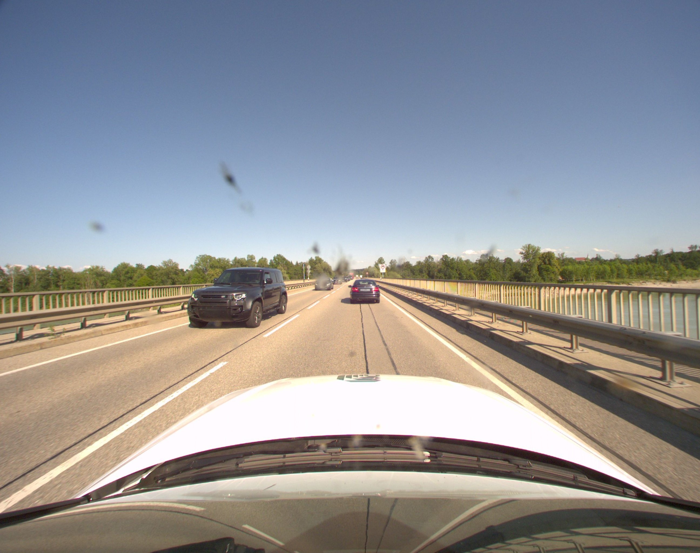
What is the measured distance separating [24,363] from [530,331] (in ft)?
32.8

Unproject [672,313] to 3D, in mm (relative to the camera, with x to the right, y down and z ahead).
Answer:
(4945, 594, 4078)

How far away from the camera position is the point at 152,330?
7503mm

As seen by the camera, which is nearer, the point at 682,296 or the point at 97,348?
the point at 682,296

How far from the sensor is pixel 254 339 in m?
6.51

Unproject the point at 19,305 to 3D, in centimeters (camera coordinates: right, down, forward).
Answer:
(-848, 77, 662)

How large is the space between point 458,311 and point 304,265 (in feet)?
118

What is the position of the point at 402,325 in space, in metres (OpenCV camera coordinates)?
(1.45, 1.52, 7.96)

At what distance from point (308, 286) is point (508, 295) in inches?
1253

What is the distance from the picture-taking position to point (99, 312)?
7210 mm

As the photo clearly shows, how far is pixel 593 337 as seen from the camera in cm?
376

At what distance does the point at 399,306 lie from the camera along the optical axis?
12.8 metres

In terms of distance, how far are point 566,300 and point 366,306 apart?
831cm

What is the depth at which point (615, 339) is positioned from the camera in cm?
347

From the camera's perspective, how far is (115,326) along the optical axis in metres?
7.48

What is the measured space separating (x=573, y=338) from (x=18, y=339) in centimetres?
1125

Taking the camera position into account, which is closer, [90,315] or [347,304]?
[90,315]

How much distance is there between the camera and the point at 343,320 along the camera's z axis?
918 cm

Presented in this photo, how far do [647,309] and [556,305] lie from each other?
2039 millimetres

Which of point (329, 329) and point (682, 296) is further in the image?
point (329, 329)

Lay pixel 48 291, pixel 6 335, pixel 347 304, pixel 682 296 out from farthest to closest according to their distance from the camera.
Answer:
pixel 347 304
pixel 48 291
pixel 6 335
pixel 682 296

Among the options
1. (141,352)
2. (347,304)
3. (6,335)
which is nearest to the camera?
(141,352)

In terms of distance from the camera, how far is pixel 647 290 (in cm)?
438
